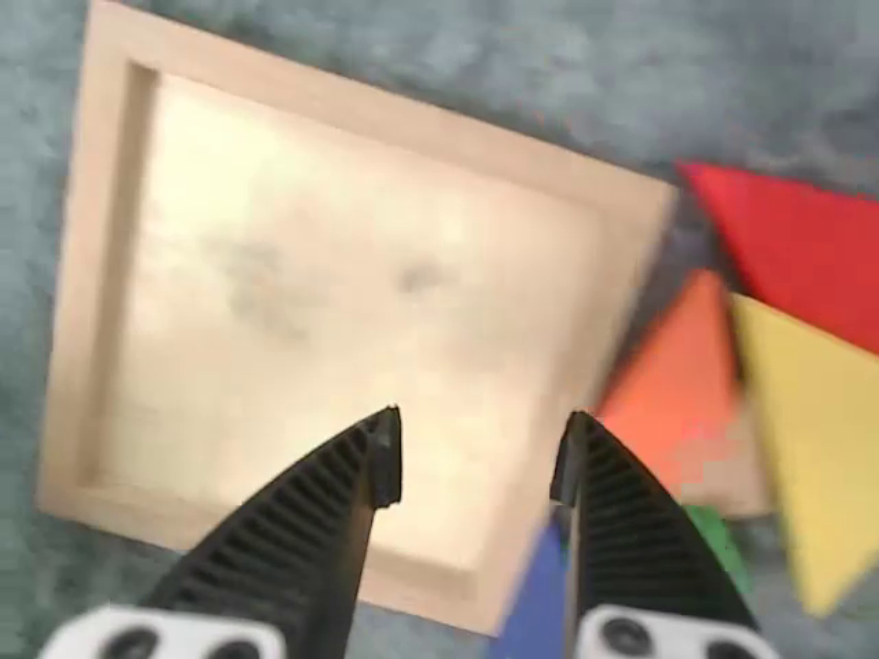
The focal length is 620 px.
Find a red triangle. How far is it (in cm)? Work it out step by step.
Pixel: (797, 247)
Opposite edges: (770, 303), (798, 183)
Size in the image = √((798 - 770)² + (303 - 183)²) = 123 px
Actual size ≈ 2.7 cm
Distance from the camera = focal length × actual size / size in the image = 620 × 2.7 / 123 = 13.6 cm
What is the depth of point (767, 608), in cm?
17.8
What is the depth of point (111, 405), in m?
0.17
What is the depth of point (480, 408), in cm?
16.0
